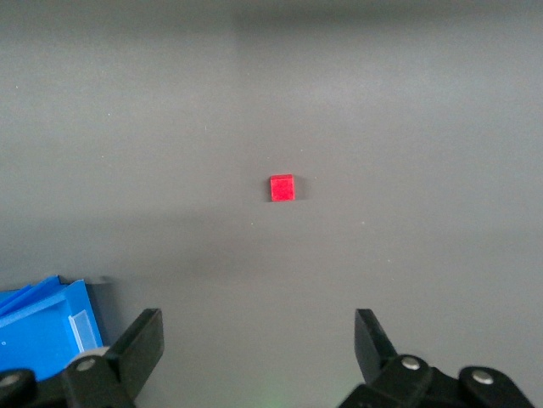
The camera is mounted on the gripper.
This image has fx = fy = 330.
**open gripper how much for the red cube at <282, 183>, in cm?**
It's about 3.7 cm across.

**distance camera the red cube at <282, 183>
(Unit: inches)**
It's 20.9 in away.

